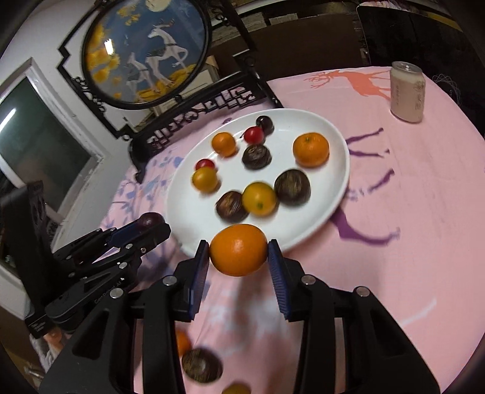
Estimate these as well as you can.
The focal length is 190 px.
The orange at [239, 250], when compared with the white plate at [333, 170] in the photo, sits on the left.
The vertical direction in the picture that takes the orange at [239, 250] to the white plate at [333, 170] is up.
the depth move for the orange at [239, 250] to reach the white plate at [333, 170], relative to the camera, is farther
